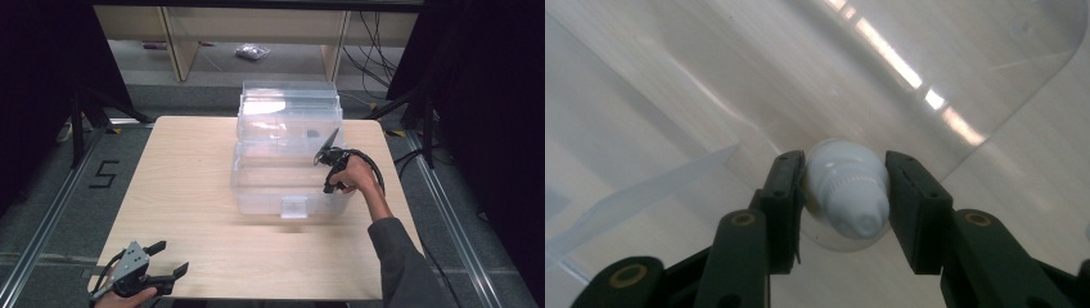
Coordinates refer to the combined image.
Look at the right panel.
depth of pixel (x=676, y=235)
16.5 cm.

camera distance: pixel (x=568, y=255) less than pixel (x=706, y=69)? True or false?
False.

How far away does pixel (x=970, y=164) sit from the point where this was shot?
14.3 cm.

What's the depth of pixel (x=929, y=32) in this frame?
13.1 cm.

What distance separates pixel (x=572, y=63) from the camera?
14.8 cm.

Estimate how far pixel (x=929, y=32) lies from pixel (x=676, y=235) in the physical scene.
17.6 cm.

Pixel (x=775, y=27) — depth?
13.6 cm.

